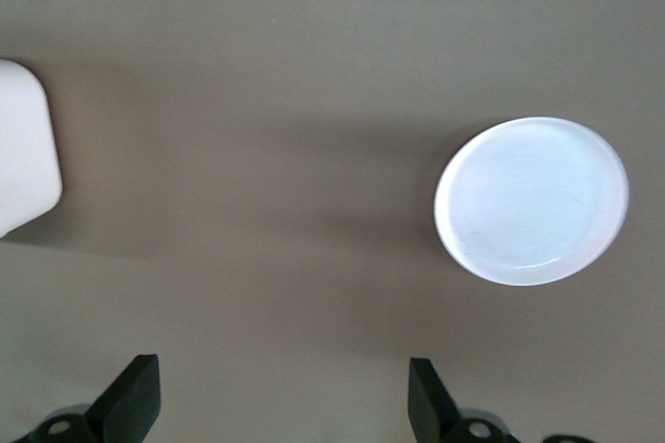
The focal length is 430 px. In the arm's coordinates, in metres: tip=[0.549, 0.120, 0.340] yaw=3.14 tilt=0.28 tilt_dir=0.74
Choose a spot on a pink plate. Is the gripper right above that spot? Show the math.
Pink plate: pixel (530, 201)
Going straight down, the gripper lands at: (365, 175)
Error right in the picture ≈ 0.178 m
Error up in the picture ≈ -0.024 m
Picture right, in the arm's axes = (cos(yaw), sin(yaw)) = (cos(3.14), sin(3.14)) = (-1.000, 0.002)
Picture up, in the arm's axes = (-sin(yaw), cos(yaw)) = (-0.002, -1.000)
Move = error right × picture right + error up × picture up = 0.178 × (-1.000, 0.002) + (-0.024) × (-0.002, -1.000) = (-0.178, 0.024) m
Goal = tip + move = (0.549, 0.120) + (-0.178, 0.024) = (0.371, 0.144) m
Distance to move = √((-0.178)² + 0.024²) = 0.180 m
Lined up (within 0.02 m)? 0.180 ≥ 0.02, so no
